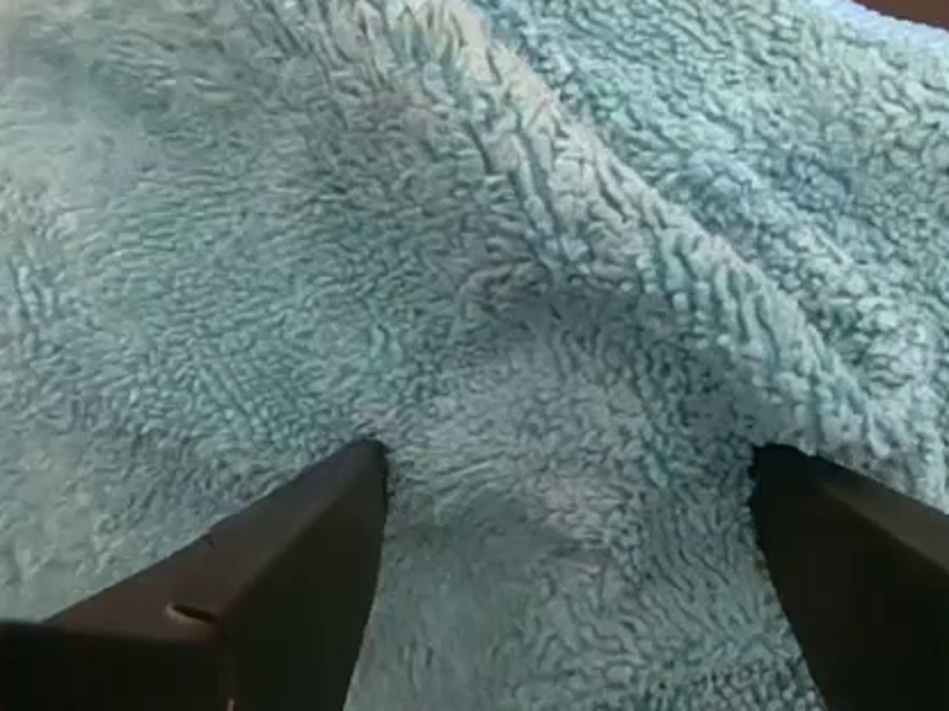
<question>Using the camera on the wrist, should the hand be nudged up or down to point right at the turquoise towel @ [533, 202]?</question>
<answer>Up</answer>
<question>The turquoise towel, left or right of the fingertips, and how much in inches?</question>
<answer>0.3 inches to the left</answer>
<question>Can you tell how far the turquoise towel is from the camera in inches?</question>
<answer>3.8 inches</answer>
